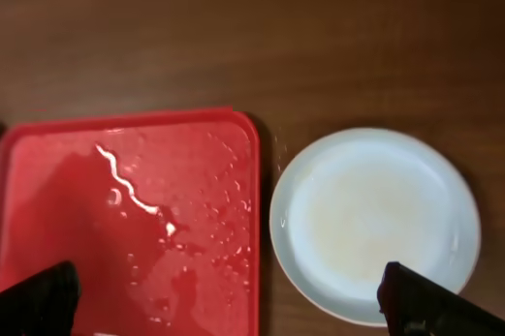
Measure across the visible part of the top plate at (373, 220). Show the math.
Actual size ≈ 19.2 cm
Opposite edges: (280, 265), (466, 181)
Size in the image = √((466 - 280)² + (265 - 181)²) = 204 px
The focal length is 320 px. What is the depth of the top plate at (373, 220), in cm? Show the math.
Distance from the camera = focal length · actual size / size in the image = 320 · 19.2 / 204 = 30.1 cm
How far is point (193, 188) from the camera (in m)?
0.386
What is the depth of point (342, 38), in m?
0.366
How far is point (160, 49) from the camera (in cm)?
43.6
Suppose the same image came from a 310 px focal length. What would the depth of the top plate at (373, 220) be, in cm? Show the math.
Distance from the camera = focal length · actual size / size in the image = 310 · 19.2 / 204 = 29.2 cm
